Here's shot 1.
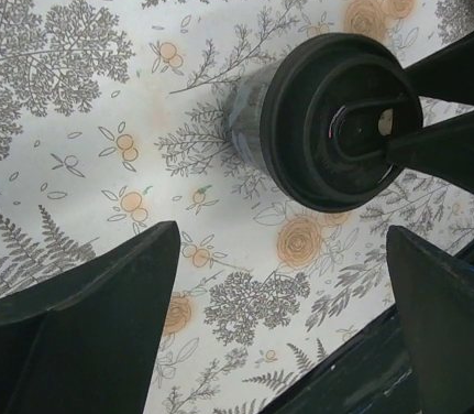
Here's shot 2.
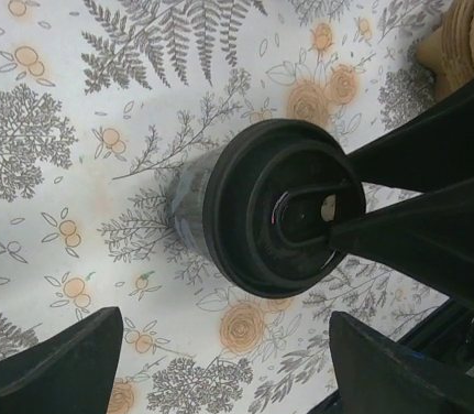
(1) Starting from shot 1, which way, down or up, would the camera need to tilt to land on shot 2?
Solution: Up
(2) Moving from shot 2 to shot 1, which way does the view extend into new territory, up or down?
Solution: Down
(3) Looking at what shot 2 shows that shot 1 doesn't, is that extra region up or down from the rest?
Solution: Up
